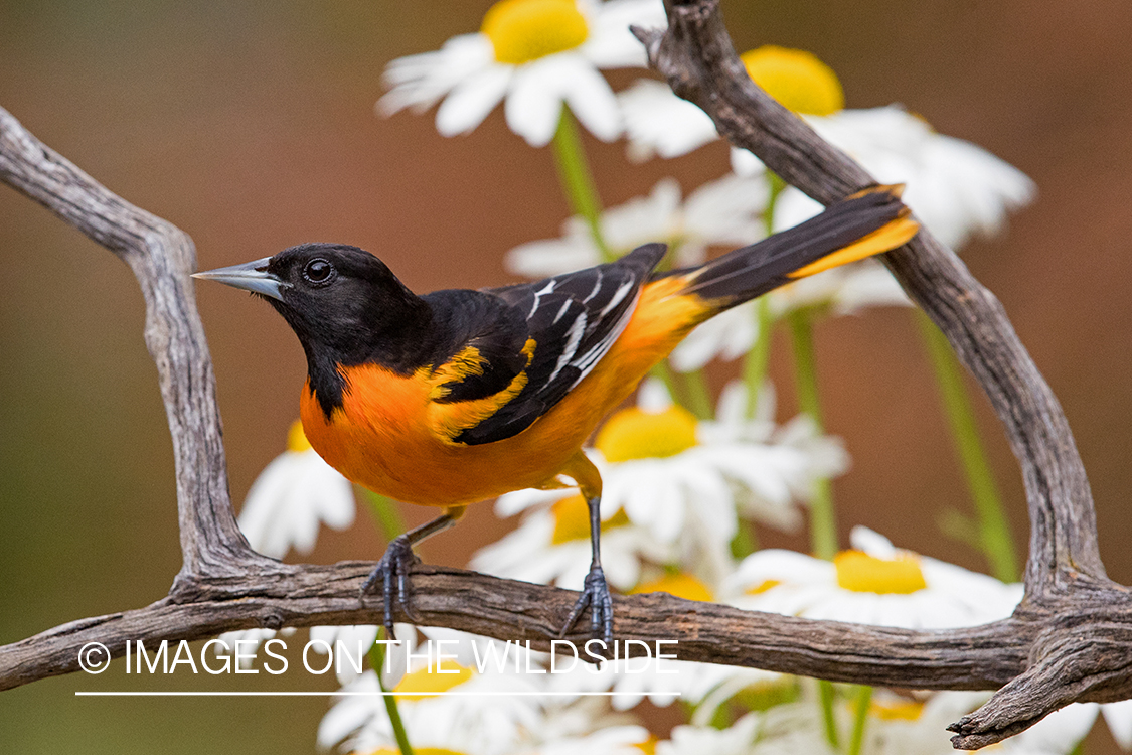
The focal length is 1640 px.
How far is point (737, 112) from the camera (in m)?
0.389
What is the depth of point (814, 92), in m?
0.451
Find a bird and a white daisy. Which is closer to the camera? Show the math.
Bird: at (510, 365), depth ≈ 35.9 cm
White daisy: at (865, 136), depth ≈ 43.8 cm
Depths: 35.9 < 43.8
Closer: bird
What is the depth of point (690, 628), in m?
0.341
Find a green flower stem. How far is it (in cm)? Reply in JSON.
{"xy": [970, 454], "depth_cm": 43.2}
